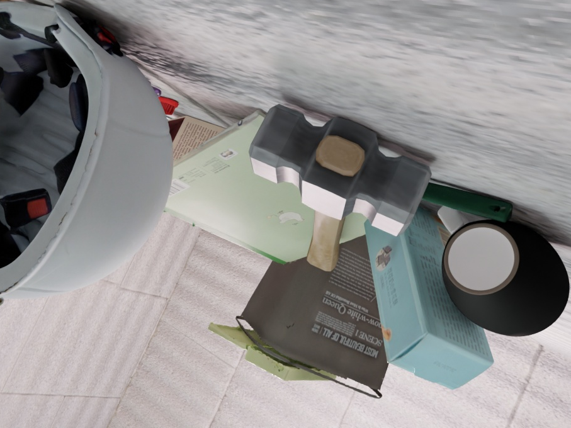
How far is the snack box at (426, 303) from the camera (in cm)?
52.4
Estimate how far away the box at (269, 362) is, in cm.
81.1
